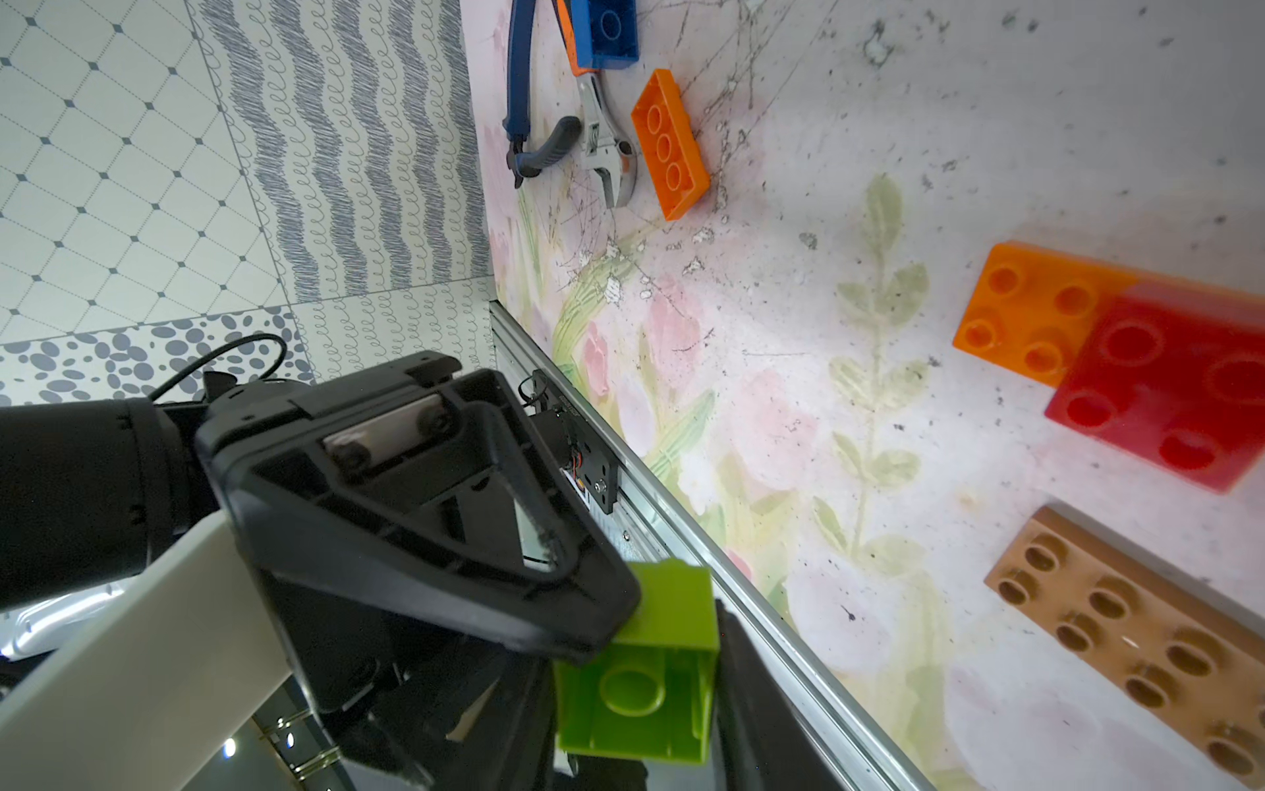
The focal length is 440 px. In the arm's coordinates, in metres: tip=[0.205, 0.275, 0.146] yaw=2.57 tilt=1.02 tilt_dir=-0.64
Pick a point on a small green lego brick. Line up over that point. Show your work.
Small green lego brick: at (637, 683)
Where the gripper would land: (629, 639)
Gap right in the image ≈ 0.007 m
Gap up in the image ≈ -0.002 m
Image right, in the arm's axes = (cos(yaw), sin(yaw)) = (cos(2.57), sin(2.57)) = (-0.841, 0.541)
Image up, in the arm's axes = (-sin(yaw), cos(yaw)) = (-0.541, -0.841)
Move = gap right × image right + gap up × image up = 0.007 × (-0.841, 0.541) + (-0.002) × (-0.541, -0.841) = (-0.005, 0.005) m
New position = tip + move = (0.205, 0.275) + (-0.005, 0.005) = (0.200, 0.280) m
Length of the move = √((-0.005)² + 0.005²) = 0.007 m
Lined up before moving (within 0.02 m)? 0.007 < 0.02, so yes
